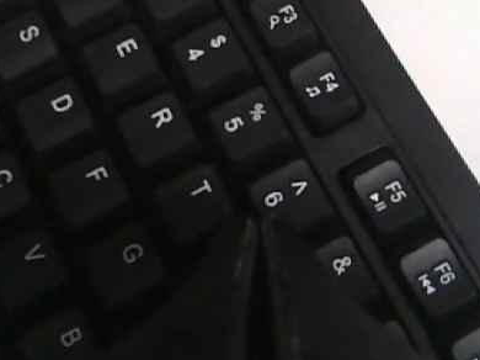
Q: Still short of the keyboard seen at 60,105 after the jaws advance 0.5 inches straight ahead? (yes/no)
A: Yes.
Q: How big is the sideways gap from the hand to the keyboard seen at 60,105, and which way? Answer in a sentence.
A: Laterally, the keyboard seen at 60,105 lies away from the gripper tips by 1.8 inches to the left.
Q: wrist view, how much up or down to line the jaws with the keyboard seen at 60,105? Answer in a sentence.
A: In the tool frame, the up-or-down offset from the tool line to the keyboard seen at 60,105 is 1.1 inches up.
